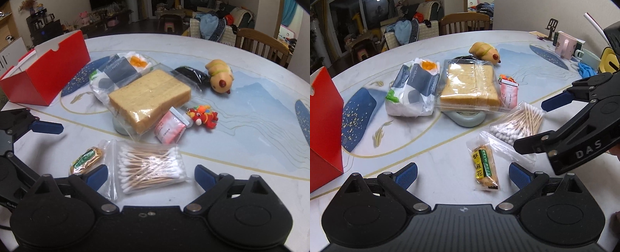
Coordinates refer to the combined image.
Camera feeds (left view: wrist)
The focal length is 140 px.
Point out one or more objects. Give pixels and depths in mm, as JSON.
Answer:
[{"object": "pink sachet", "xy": [169, 128], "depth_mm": 172}, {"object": "red dragon toy", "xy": [203, 116], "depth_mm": 189}, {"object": "wooden chair", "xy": [261, 44], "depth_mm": 660}, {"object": "open red box", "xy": [48, 77], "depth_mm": 243}, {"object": "yellow plush", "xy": [219, 77], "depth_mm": 216}, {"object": "snack packet", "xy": [87, 159], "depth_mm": 167}]

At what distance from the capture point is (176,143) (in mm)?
183

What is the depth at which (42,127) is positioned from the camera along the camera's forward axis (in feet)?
0.54

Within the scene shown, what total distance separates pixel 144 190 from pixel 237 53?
0.48 m

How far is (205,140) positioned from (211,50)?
13.18 inches

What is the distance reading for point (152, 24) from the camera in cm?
297.0

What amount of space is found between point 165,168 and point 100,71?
0.20m

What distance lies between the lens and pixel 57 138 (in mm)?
211

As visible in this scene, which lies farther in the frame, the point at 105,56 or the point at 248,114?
the point at 105,56

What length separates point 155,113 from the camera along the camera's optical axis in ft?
0.57

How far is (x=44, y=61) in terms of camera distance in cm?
21.7

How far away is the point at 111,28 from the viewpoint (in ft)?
8.84

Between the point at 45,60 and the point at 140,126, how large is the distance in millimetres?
269

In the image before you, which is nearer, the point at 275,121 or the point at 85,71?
the point at 275,121

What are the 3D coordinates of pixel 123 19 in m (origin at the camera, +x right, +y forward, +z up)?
(-0.773, 2.986, 3.115)

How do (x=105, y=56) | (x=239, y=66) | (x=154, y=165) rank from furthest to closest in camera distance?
(x=105, y=56), (x=239, y=66), (x=154, y=165)

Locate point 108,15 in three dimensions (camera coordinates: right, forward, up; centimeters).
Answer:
(-105.6, 252.3, 286.8)

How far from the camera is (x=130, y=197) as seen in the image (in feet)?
0.50
